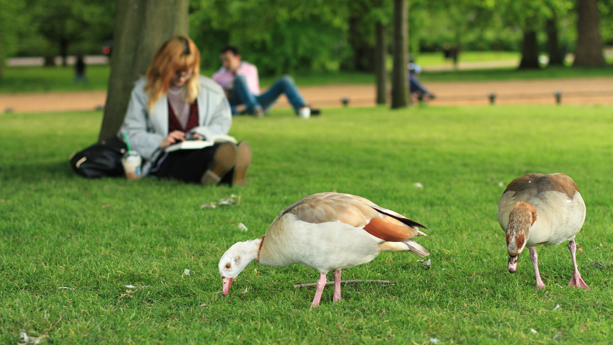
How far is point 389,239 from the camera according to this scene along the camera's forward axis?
3498 millimetres

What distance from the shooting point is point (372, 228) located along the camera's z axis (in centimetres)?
351

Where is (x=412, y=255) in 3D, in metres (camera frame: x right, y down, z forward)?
(0.85, 0.66, 4.68)

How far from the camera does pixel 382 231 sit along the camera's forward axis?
11.5 feet

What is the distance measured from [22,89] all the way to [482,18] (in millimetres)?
25680

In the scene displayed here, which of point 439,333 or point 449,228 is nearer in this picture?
point 439,333

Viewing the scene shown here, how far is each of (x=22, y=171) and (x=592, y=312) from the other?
7.38 metres

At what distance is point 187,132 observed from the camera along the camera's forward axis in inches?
290

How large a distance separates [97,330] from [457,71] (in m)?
40.4

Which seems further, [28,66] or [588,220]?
[28,66]

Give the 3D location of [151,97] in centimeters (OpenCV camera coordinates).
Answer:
(-193, -93, 724)

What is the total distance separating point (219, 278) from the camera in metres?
4.14

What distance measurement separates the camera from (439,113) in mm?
16469

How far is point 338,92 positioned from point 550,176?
2614 cm

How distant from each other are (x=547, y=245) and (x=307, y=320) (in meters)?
1.78

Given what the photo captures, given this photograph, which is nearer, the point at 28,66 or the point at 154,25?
the point at 154,25

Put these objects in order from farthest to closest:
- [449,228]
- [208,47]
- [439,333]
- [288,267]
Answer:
[208,47] > [449,228] > [288,267] > [439,333]

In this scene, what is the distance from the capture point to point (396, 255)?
472cm

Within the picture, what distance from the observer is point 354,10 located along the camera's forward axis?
2239cm

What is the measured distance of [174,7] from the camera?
852 cm

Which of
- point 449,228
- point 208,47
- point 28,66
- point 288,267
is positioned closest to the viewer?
point 288,267

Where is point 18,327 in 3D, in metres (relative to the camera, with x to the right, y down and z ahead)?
(-1.67, 0.90, 3.38)

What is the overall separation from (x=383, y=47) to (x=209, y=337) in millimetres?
18040
